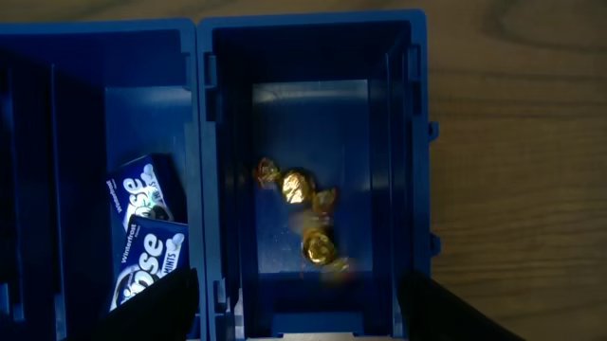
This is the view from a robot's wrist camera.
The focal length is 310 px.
Q1. Rotate this picture by 180°. Which side is the gold-wrapped candy near (296, 181) on relative to the blue pack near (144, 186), right or left?
A1. Left

Q2. Suppose a light puff of air blows the blue pack slightly toward the camera's right. Do the blue pack and the gold-wrapped candy near (296, 181) end up further apart or closer together?
A2. Closer together

